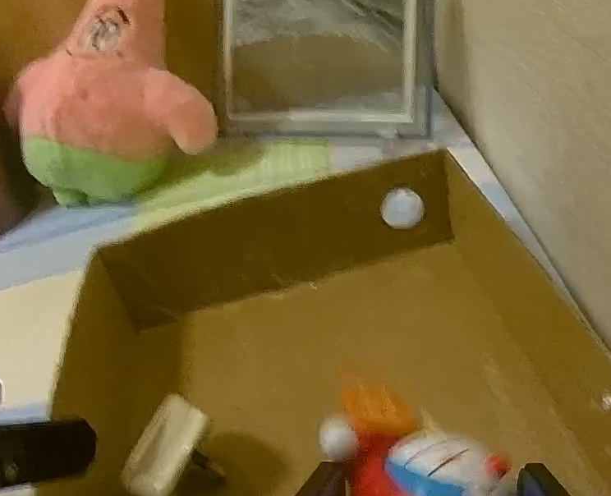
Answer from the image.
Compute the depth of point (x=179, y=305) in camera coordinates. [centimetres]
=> 37.0 centimetres
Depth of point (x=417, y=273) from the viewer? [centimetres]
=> 35.5 centimetres
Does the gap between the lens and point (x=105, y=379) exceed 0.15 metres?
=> yes
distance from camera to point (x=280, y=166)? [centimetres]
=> 52.2 centimetres
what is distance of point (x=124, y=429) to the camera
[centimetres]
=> 29.4 centimetres
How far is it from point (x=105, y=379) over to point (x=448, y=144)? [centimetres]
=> 32.5 centimetres
